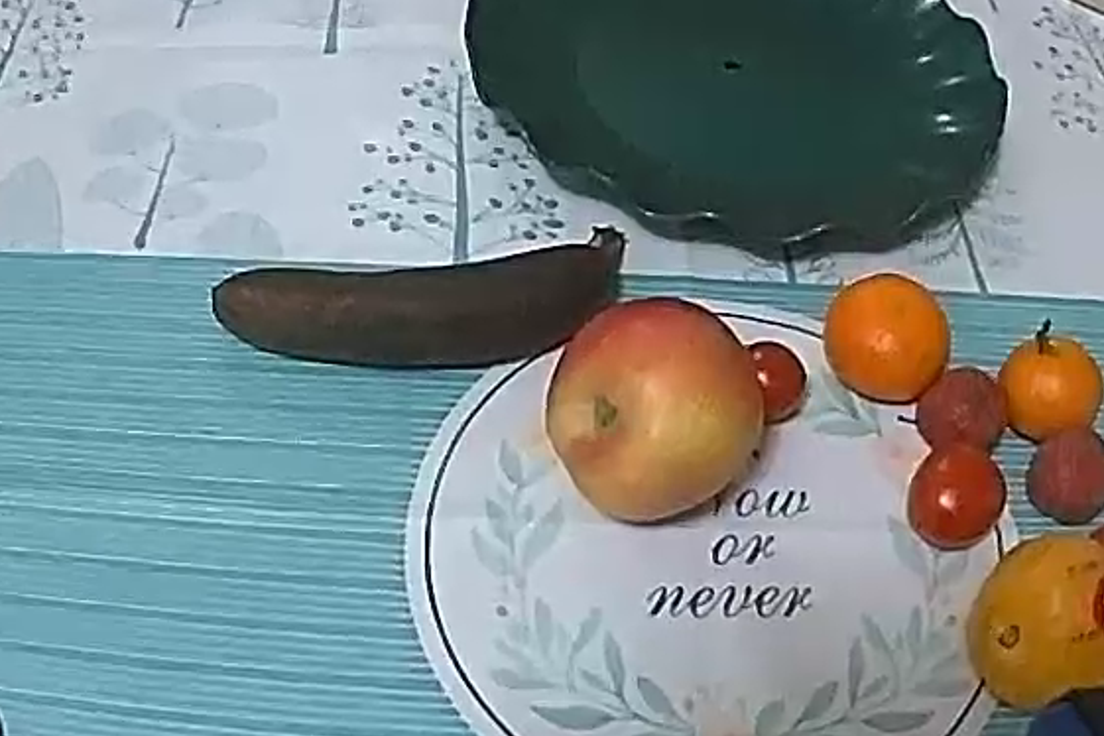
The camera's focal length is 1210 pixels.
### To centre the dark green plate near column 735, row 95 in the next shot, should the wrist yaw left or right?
right

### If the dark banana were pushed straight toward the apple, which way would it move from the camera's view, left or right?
right

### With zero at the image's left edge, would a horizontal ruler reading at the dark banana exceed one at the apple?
no

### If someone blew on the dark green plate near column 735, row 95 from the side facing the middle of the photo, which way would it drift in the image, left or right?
right

